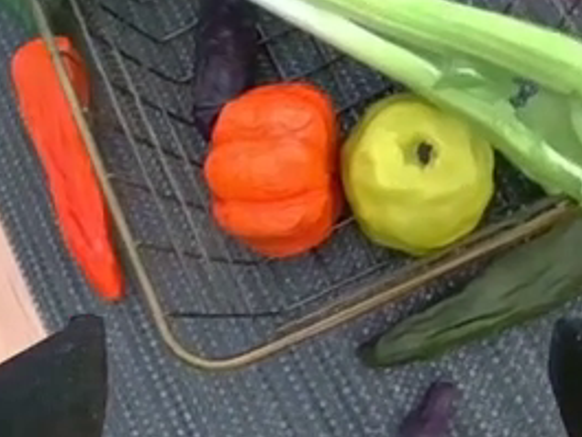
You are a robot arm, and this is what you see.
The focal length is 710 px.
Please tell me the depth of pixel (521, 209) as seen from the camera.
36.4 centimeters
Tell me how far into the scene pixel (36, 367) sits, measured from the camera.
8.4 centimeters
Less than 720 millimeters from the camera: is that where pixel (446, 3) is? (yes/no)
yes
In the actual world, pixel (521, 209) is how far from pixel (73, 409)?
31.2 centimeters
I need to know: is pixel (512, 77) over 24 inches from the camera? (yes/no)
no
